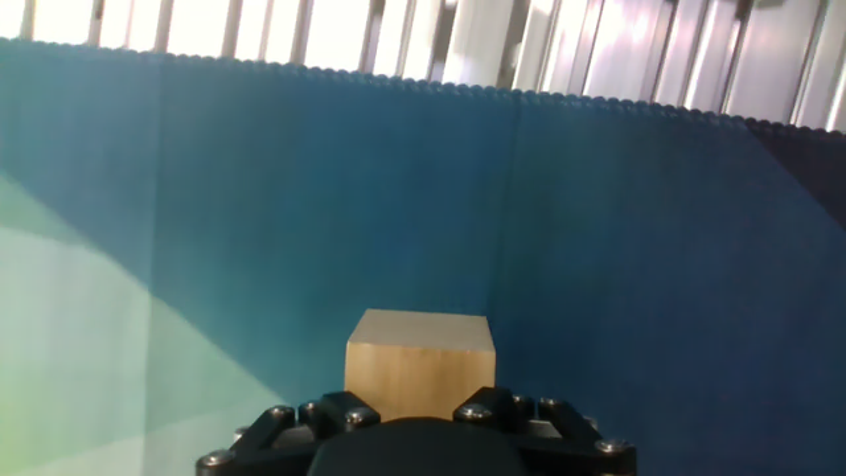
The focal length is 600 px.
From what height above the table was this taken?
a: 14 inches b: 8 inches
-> a
